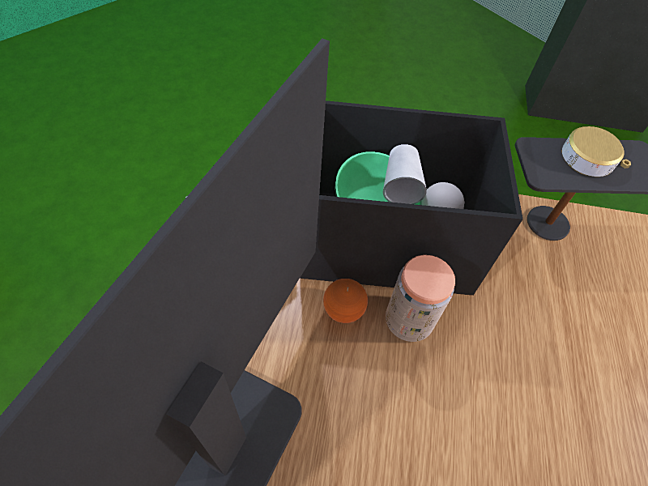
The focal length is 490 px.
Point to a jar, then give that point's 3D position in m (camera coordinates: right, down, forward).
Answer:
[419,297], at (0.132, 0.075, 0.672)

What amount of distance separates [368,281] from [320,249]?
0.392 ft

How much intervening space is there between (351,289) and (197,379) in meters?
0.349

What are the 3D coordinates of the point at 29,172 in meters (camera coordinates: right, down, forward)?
(-1.282, -0.305, 2.128)

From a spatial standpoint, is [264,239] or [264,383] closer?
[264,239]

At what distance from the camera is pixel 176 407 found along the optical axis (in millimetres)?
441

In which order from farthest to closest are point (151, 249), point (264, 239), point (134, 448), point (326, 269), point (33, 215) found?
point (33, 215) → point (326, 269) → point (264, 239) → point (134, 448) → point (151, 249)

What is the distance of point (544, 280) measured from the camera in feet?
2.840

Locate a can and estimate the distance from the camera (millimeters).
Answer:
[592, 151], 762 millimeters

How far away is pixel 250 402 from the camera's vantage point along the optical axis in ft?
2.335

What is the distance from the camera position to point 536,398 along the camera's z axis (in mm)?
747

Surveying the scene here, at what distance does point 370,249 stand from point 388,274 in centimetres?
7.9

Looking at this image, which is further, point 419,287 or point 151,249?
point 419,287

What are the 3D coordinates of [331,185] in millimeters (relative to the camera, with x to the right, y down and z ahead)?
(15, -110, 927)

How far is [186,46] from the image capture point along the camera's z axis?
2678mm

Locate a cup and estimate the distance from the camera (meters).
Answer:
(404, 168), 0.728 meters

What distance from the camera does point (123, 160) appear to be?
2195 millimetres

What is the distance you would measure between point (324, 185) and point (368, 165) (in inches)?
5.43

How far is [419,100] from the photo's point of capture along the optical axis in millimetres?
2528

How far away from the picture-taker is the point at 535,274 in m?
0.871
